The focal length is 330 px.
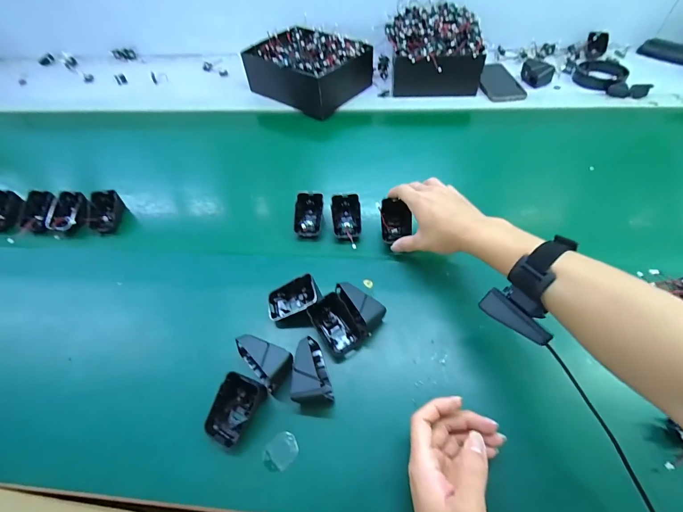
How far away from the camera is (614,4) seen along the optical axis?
77.2 centimetres

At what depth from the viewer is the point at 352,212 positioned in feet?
1.704

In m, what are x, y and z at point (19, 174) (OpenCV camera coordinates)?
(-1.100, -0.278, 1.143)

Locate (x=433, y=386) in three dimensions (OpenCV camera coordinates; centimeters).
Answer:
(10.4, 14.8, 38.0)

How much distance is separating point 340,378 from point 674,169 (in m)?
1.131

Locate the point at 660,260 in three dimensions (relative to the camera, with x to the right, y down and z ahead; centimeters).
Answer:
(102.6, 1.5, 107.6)

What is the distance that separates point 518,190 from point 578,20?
642 mm

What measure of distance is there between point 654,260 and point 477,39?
37.80 inches

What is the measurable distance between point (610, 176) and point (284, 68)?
106.3cm

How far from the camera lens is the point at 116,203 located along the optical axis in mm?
550

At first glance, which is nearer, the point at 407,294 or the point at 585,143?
the point at 407,294

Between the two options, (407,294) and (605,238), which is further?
(605,238)

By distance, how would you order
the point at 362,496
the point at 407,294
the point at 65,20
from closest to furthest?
the point at 362,496
the point at 407,294
the point at 65,20

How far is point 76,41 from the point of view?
3.104 ft

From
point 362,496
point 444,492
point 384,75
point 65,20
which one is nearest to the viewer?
point 444,492

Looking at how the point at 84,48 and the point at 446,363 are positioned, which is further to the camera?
the point at 84,48

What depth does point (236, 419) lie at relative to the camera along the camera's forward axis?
370mm

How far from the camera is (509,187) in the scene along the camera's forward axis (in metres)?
1.360

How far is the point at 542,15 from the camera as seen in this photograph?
78.3 cm

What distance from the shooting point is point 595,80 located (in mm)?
728

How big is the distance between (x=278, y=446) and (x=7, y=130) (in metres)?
1.307

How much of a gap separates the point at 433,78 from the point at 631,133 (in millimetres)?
697

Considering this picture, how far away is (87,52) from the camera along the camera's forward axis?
0.932 metres
